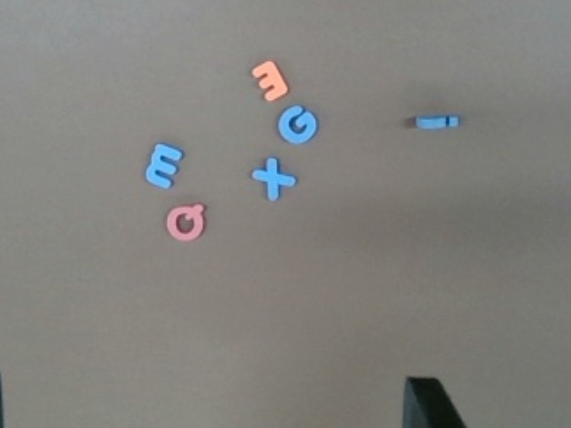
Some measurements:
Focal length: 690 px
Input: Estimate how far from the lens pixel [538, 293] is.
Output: 649 mm.
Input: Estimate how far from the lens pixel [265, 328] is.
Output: 655 mm.
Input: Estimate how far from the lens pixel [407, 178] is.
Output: 618 mm.
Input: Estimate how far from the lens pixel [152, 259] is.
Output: 636 mm.
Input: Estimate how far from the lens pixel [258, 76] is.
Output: 589 mm.
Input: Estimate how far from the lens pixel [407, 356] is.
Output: 664 mm.
